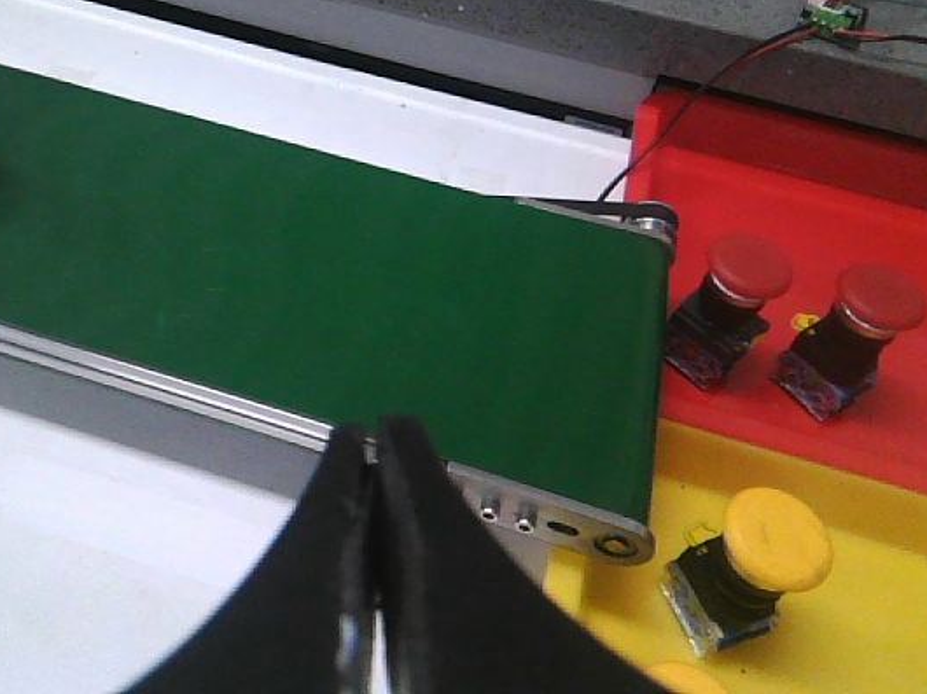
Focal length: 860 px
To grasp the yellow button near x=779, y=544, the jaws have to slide right.
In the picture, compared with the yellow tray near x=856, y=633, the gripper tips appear higher.
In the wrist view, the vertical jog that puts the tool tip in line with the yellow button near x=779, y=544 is 13.0 cm down.
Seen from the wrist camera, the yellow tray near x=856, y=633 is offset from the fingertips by 19.7 cm right.
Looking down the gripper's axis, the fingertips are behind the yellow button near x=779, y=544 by 15.1 cm.
